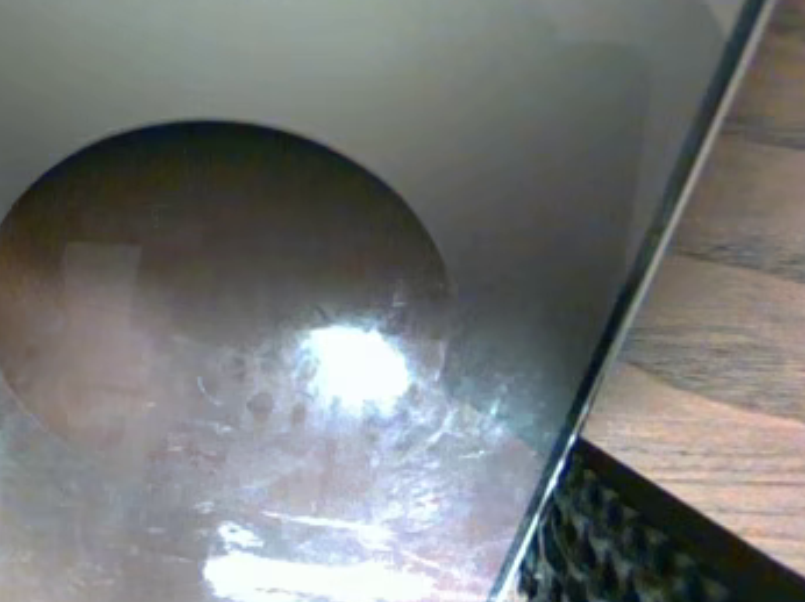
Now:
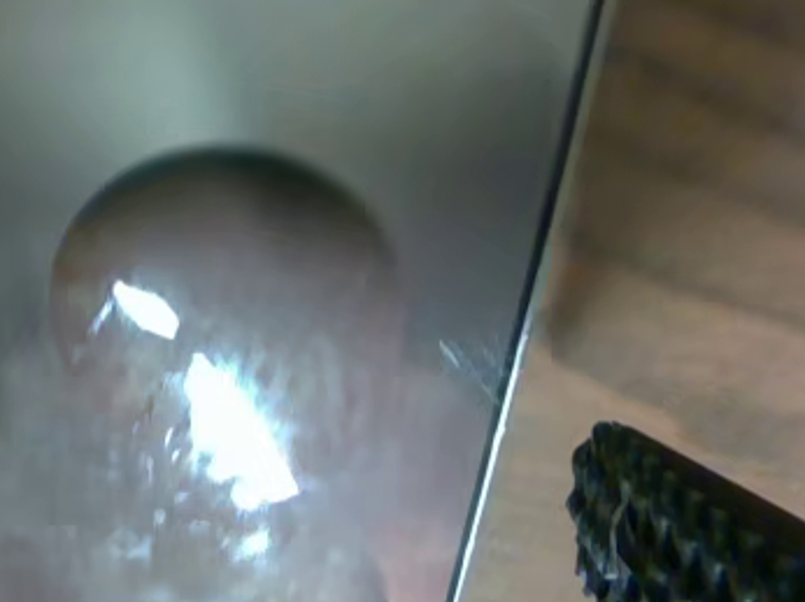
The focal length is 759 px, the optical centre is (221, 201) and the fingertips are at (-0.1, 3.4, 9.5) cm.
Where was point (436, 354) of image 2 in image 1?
[487, 388]
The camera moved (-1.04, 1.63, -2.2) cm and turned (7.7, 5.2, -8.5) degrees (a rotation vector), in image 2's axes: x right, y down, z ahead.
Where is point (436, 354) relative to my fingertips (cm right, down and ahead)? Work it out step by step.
Same point in image 1: (487, 388)
Lens distortion: small
Corrected for the turn = (487, 388) rotated by (-7.7, -5.2, 8.5) degrees = (384, 527)
Parallax in y = 527 - 354 = 173 px
Pixels from centre = 527 - 201 = 326 px
Depth = (focal length · move down - pixels from centre · move ahead) / parallax = (759 · 1.63 - 326 · (-2.2)) / 173 = (1237.17 - (-717.2)) / 173 = 1954.37 / 173 = 11.3 cm
Right of the camera = (x - centre x) · depth / focal length = (436 - 221) · 11.3 / 759 = 3.2 cm
Down from the camera = (y - centre y) · depth / focal length = (354 - 201) · 11.3 / 759 = 2.3 cm
From the fingertips = (right, down, depth) - fingertips = (3.2, 2.3, 11.3) - (-0.1, 3.4, 9.5) = (3.3, -1.1, 1.8) cm
Between the fingers? no
